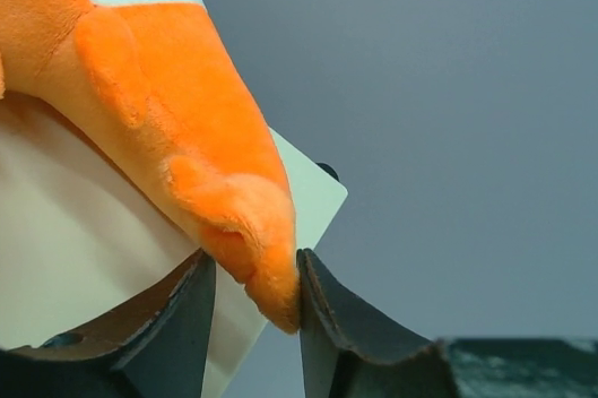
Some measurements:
Q: how far the cream board seen at (54, 240) from gripper fingers
A: About 6.9 cm
